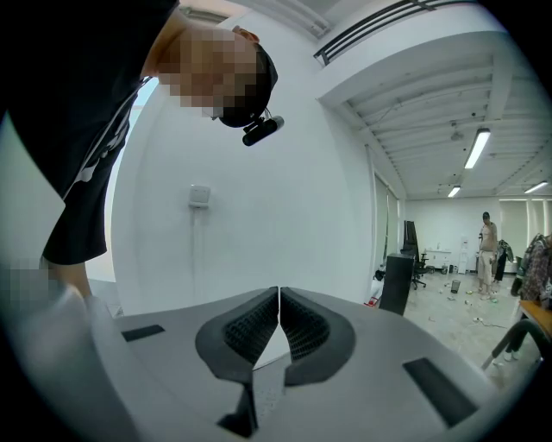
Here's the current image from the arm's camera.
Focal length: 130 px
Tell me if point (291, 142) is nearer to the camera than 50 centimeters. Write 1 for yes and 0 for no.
0
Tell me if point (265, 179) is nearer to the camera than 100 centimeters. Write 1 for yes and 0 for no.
1
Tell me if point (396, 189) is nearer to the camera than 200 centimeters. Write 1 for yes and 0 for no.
0
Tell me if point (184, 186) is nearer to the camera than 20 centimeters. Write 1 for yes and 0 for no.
0
